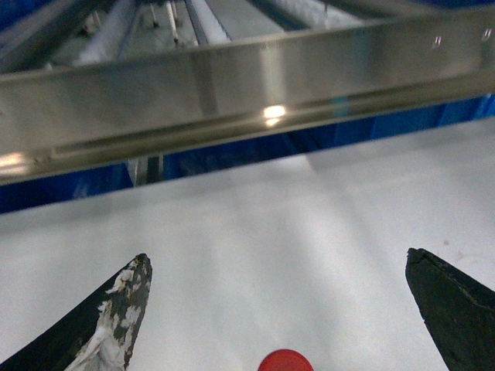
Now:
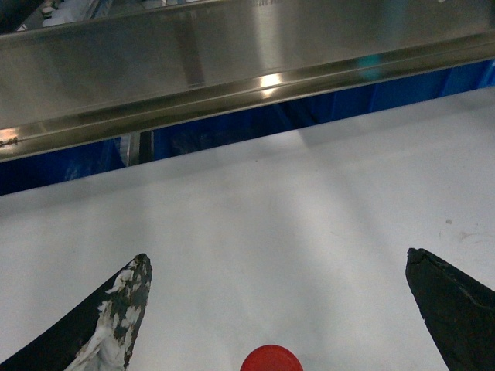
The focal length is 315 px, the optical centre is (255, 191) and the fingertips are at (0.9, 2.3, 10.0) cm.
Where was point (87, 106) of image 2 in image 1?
[103, 132]
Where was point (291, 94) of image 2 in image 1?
[296, 124]
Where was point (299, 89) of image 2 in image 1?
[304, 119]
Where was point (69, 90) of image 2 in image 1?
[87, 118]
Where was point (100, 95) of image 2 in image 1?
[115, 123]
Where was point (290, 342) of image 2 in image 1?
[299, 351]
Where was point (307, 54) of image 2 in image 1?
[311, 89]
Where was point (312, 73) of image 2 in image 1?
[315, 105]
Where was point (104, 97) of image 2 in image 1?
[118, 124]
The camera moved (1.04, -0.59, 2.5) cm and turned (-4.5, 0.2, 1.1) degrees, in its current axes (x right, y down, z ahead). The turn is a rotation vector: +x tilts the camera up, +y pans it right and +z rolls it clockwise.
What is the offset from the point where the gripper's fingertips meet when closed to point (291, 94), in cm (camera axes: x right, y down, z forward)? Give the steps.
Same point in image 1: (296, 124)
Lens distortion: small
Corrected for the turn = (296, 124) rotated by (4.5, -0.2, -1.1) degrees = (294, 97)
Parallax in x = 294 - 291 = 3 px, too small to triangulate
Estimated depth: about 30.9 cm
Right of the camera = (x - centre x) * depth / focal length = (291 - 255) * 30.9 / 315 = 3.5 cm
Down from the camera = (y - centre y) * depth / focal length = (94 - 191) * 30.9 / 315 = -9.5 cm
From the fingertips = (right, down, depth) - fingertips = (3.5, -9.5, 30.9) - (0.9, 2.3, 10.0) = (2.6, -11.8, 20.9) cm
Between the fingers? no
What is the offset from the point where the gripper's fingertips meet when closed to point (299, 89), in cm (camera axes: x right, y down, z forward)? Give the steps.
Same point in image 1: (304, 119)
Lens distortion: small
Corrected for the turn = (304, 119) rotated by (4.5, -0.2, -1.1) degrees = (302, 92)
Parallax in x = 302 - 299 = 3 px, too small to triangulate
Estimated depth: about 30.8 cm
Right of the camera = (x - centre x) * depth / focal length = (299 - 255) * 30.8 / 315 = 4.3 cm
Down from the camera = (y - centre y) * depth / focal length = (89 - 191) * 30.8 / 315 = -10.0 cm
From the fingertips = (right, down, depth) - fingertips = (4.3, -10.0, 30.8) - (0.9, 2.3, 10.0) = (3.4, -12.3, 20.8) cm
Between the fingers? no
